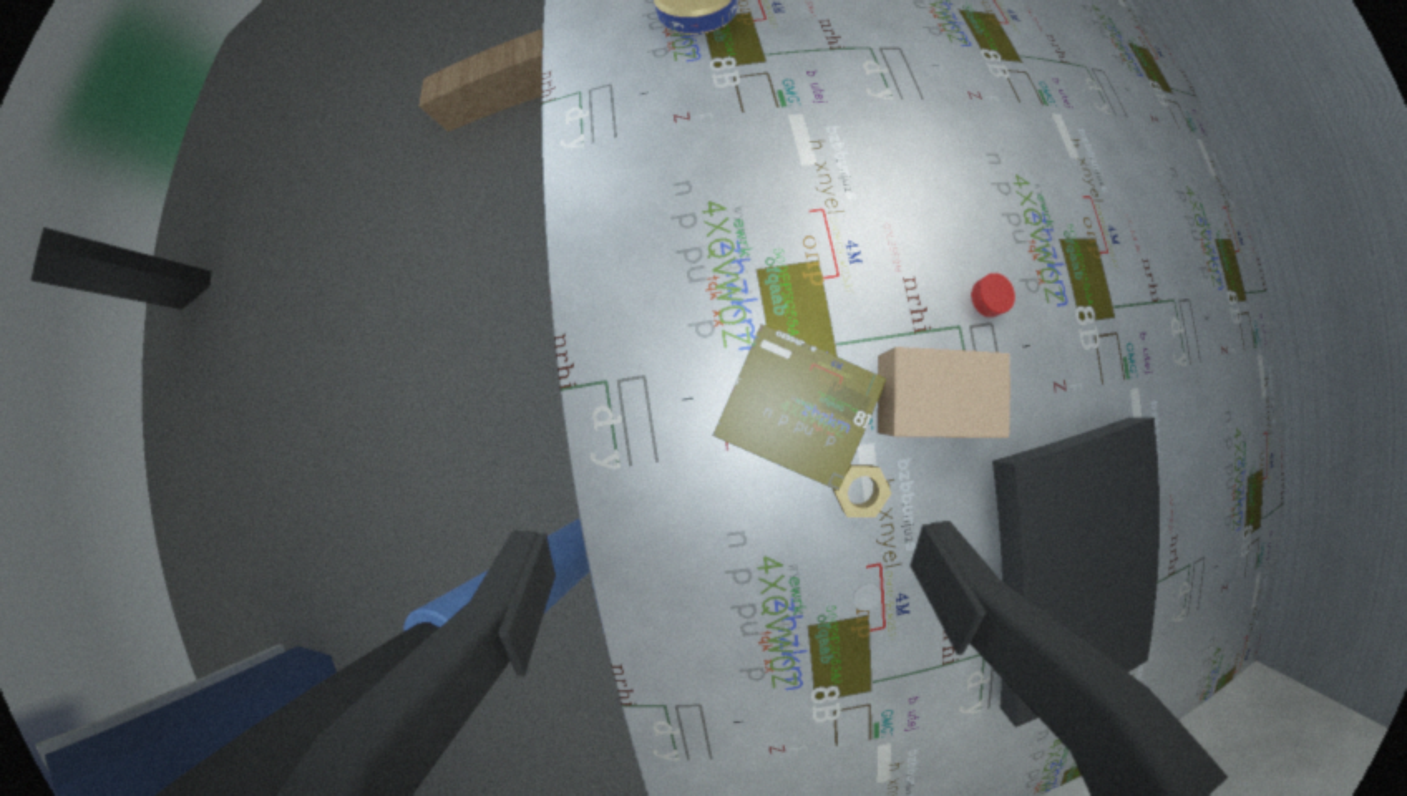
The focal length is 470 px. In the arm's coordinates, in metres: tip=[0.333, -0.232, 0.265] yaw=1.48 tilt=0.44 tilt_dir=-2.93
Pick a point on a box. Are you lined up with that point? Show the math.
Box: at (800, 407)
Going straight down, the gripper lands at: (751, 451)
Error right in the picture ≈ 0.035 m
Error up in the picture ≈ 0.033 m
Picture right, in the arm's axes = (cos(yaw), sin(yaw)) = (cos(1.48), sin(1.48)) = (0.091, 0.996)
Picture up, in the arm's axes = (-sin(yaw), cos(yaw)) = (-0.996, 0.091)
Move = error right × picture right + error up × picture up = 0.035 × (0.091, 0.996) + 0.033 × (-0.996, 0.091) = (-0.030, 0.038) m
Target = tip + move = (0.333, -0.232) + (-0.030, 0.038) = (0.303, -0.194) m
Length of the move = √((-0.030)² + 0.038²) = 0.048 m
Lined up (within 0.02 m)? 0.048 ≥ 0.02, so no
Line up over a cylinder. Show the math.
Cylinder: at (993, 296)
Going straight down, the gripper lands at: (751, 451)
Error right in the picture ≈ 0.200 m
Error up in the picture ≈ 0.122 m
Picture right, in the arm's axes = (cos(yaw), sin(yaw)) = (cos(1.48), sin(1.48)) = (0.091, 0.996)
Picture up, in the arm's axes = (-sin(yaw), cos(yaw)) = (-0.996, 0.091)
Move = error right × picture right + error up × picture up = 0.200 × (0.091, 0.996) + 0.122 × (-0.996, 0.091) = (-0.103, 0.210) m
Target = tip + move = (0.333, -0.232) + (-0.103, 0.210) = (0.230, -0.022) m
Length of the move = √((-0.103)² + 0.210²) = 0.234 m
Lined up to begin with (within 0.02 m)? 0.234 ≥ 0.02, so no
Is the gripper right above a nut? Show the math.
Nut: at (875, 496)
Going straight down, the gripper lands at: (751, 451)
Error right in the picture ≈ 0.097 m
Error up in the picture ≈ -0.035 m
Picture right, in the arm's axes = (cos(yaw), sin(yaw)) = (cos(1.48), sin(1.48)) = (0.091, 0.996)
Picture up, in the arm's axes = (-sin(yaw), cos(yaw)) = (-0.996, 0.091)
Move = error right × picture right + error up × picture up = 0.097 × (0.091, 0.996) + (-0.035) × (-0.996, 0.091) = (0.044, 0.093) m
Target = tip + move = (0.333, -0.232) + (0.044, 0.093) = (0.377, -0.139) m
Length of the move = √(0.044² + 0.093²) = 0.103 m
Lined up (within 0.02 m)? 0.103 ≥ 0.02, so no
